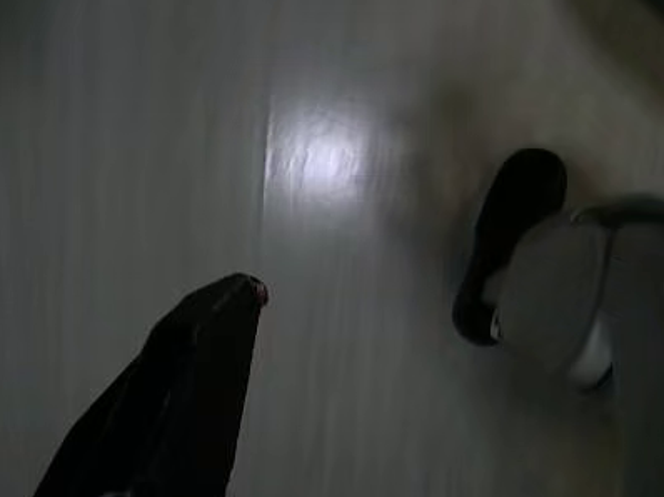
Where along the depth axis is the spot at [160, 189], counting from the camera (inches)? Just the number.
24.9
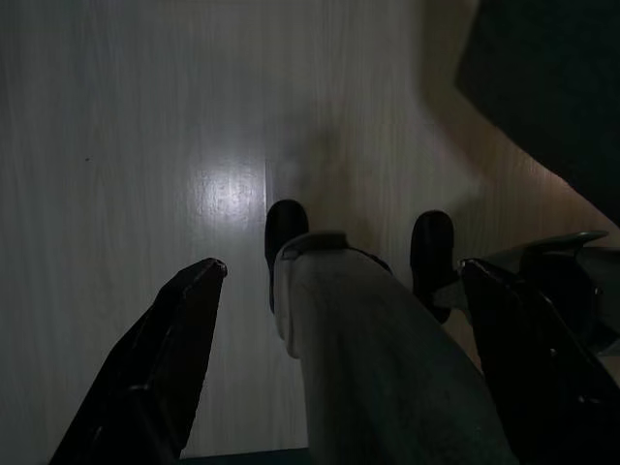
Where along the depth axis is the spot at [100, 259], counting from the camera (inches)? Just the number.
23.3
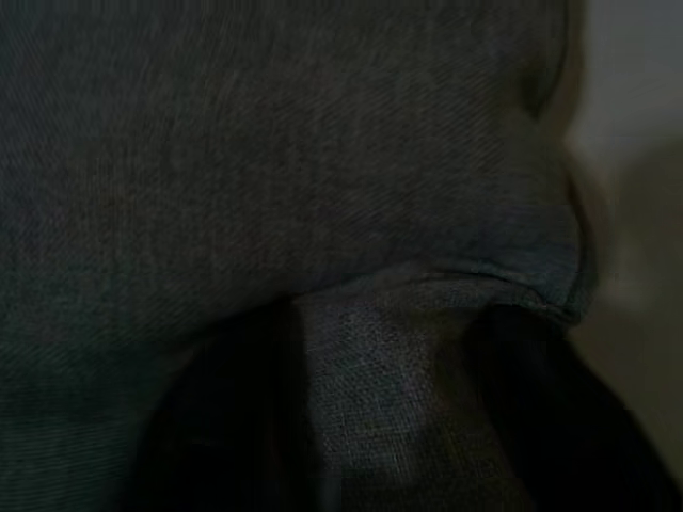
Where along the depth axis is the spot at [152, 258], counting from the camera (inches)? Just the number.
3.0
